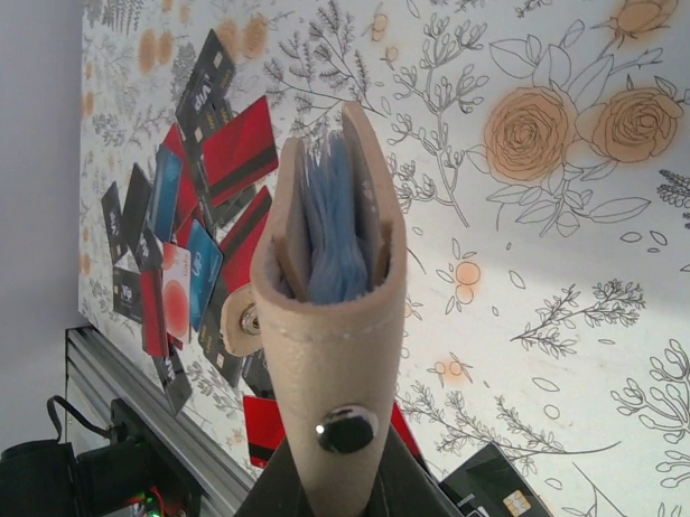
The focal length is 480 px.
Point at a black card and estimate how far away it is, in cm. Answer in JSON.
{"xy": [110, 198], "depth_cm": 55.7}
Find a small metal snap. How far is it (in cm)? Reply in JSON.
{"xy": [347, 430], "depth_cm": 5.3}
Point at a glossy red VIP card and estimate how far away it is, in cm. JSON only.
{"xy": [239, 150], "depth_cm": 35.2}
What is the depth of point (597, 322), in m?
0.185
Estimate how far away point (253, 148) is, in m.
0.341
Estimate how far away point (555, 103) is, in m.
0.191
